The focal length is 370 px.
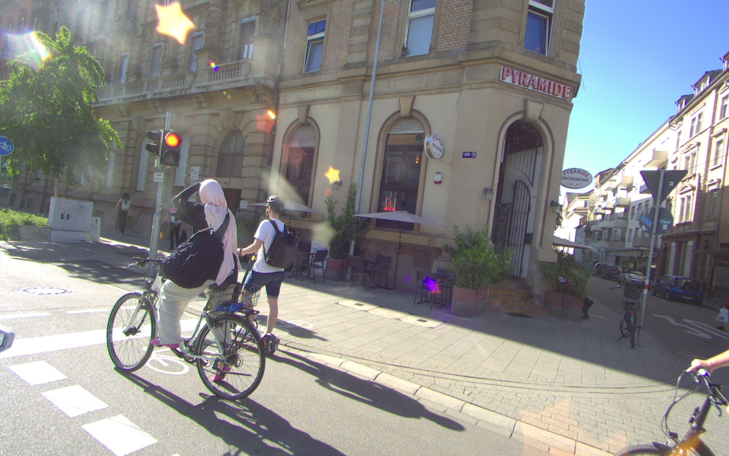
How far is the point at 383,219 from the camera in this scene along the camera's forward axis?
31.6ft

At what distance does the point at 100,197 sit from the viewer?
20676mm

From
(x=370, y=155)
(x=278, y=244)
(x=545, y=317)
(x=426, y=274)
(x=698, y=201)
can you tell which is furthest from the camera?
(x=698, y=201)

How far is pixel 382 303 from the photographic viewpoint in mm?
8685

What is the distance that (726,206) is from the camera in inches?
972

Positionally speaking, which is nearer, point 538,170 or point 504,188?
point 538,170

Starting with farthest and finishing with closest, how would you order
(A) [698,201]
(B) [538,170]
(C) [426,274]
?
(A) [698,201], (B) [538,170], (C) [426,274]

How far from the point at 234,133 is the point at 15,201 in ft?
75.1

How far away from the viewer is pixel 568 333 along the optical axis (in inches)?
323

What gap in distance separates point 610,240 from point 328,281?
5836 centimetres

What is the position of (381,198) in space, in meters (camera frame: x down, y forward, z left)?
(-1.17, 11.60, -0.46)

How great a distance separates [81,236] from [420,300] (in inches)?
486

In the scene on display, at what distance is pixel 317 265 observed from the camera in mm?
11695

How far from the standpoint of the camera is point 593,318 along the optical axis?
10.8m

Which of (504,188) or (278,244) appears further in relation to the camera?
(504,188)

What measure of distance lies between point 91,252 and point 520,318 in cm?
1210

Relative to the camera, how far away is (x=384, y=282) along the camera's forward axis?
1117cm

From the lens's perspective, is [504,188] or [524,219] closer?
[524,219]

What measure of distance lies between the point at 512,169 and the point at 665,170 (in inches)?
162

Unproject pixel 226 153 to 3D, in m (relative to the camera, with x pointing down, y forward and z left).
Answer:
(-3.42, 15.81, 5.91)

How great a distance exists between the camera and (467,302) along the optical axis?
8.15 metres

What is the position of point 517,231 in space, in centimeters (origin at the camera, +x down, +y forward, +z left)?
(-20, 1106, -447)

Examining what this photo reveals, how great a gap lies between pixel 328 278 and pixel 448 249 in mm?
3566
